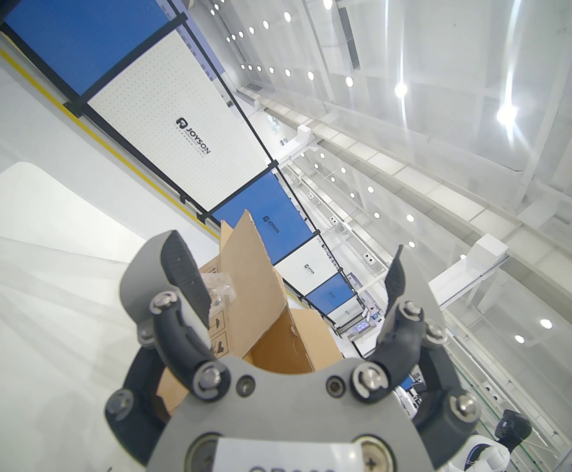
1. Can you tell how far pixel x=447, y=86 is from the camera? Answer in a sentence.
I'd say 443 cm.
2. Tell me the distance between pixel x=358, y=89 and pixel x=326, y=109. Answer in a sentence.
They're about 186 cm apart.
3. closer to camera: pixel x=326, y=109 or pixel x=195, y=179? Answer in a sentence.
It looks like pixel x=195, y=179 is nearer.
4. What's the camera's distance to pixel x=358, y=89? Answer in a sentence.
It's about 629 cm away.
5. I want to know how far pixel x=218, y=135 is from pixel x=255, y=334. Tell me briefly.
Approximately 232 cm.
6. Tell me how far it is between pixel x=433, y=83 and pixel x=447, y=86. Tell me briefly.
Around 35 cm.
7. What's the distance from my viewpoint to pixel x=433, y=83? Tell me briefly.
464 cm.
